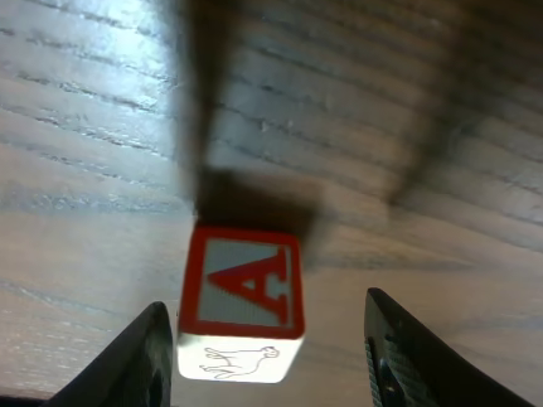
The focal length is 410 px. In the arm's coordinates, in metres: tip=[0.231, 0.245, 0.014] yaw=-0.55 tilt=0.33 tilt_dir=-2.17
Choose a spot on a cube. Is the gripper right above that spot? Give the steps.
Cube: at (240, 324)
Going straight down, the gripper lands at: (253, 328)
Error right in the picture ≈ -0.003 m
Error up in the picture ≈ 0.006 m
Picture right, in the arm's axes = (cos(yaw), sin(yaw)) = (cos(-0.55), sin(-0.55)) = (0.853, -0.523)
Picture up, in the arm's axes = (-sin(yaw), cos(yaw)) = (0.523, 0.853)
Move = error right · picture right + error up · picture up = -0.003 · (0.853, -0.523) + 0.006 · (0.523, 0.853) = (0.001, 0.007) m
Target = tip + move = (0.231, 0.245) + (0.001, 0.007) = (0.232, 0.252) m
Distance to move = √(0.001² + 0.007²) = 0.007 m
Lined up (within 0.02 m)? 0.007 < 0.02, so yes
